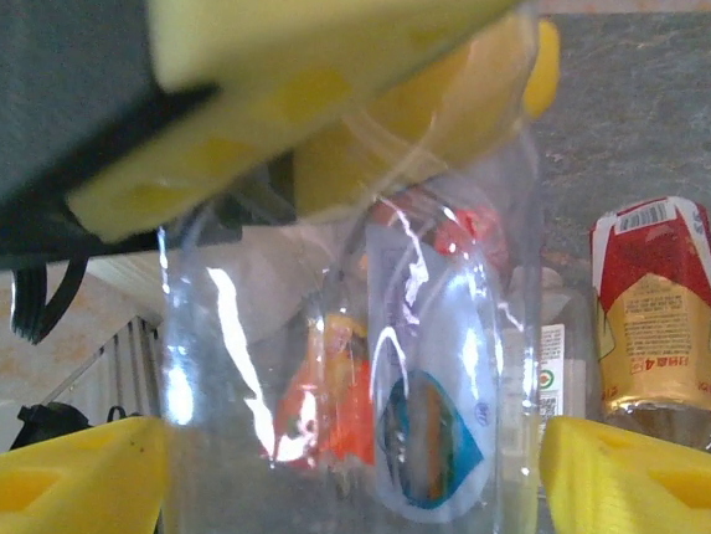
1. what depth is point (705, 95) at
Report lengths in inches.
16.3in.
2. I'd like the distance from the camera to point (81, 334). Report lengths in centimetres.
73.5cm.
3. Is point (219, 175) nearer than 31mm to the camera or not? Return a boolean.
False
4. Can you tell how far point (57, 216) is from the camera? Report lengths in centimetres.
5.7cm.
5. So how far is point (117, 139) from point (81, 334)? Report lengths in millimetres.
805mm.
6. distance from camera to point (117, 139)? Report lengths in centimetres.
4.4cm.
